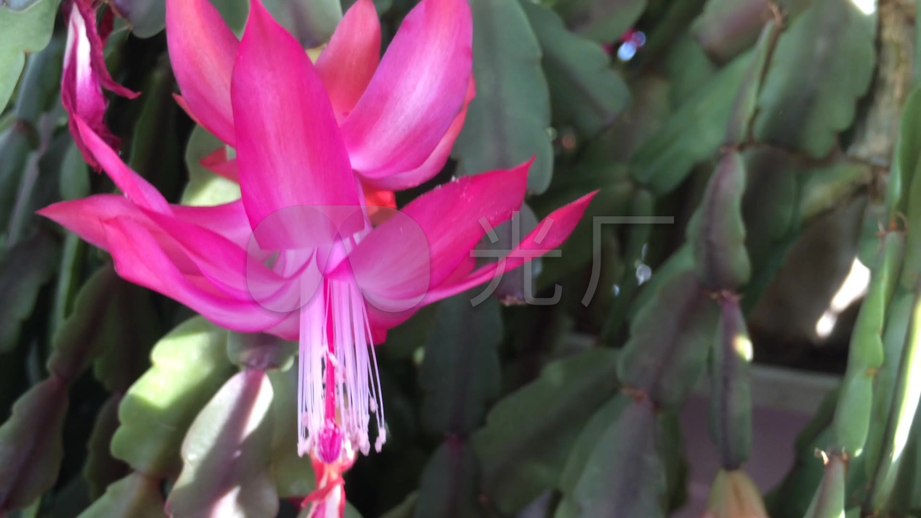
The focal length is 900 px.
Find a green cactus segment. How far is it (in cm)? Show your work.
Pixel: (867, 350)
Edge pixels: (844, 452), (892, 232)
Size in pixels = √((892 - 844)² + (452 - 232)²) = 225 px
Physical size ≈ 4.0 cm
Depth = focal length × physical size / size in pixels = 900 × 4.0 / 225 = 16.0 cm
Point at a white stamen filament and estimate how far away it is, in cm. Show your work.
Pixel: (345, 370)
Edge pixels: (336, 281), (340, 454)
Size in pixels = √((340 - 336)² + (454 - 281)²) = 173 px
Physical size ≈ 2.6 cm
Depth = focal length × physical size / size in pixels = 900 × 2.6 / 173 = 13.5 cm
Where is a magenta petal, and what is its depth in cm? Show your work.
Pixel: (434, 236)
Edge pixels: (362, 289), (529, 164)
Size in pixels = √((529 - 362)² + (289 - 164)²) = 209 px
Physical size ≈ 2.8 cm
Depth = focal length × physical size / size in pixels = 900 × 2.8 / 209 = 12.1 cm
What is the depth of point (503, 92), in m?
0.190
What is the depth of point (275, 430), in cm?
16.9
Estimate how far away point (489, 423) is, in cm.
20.6
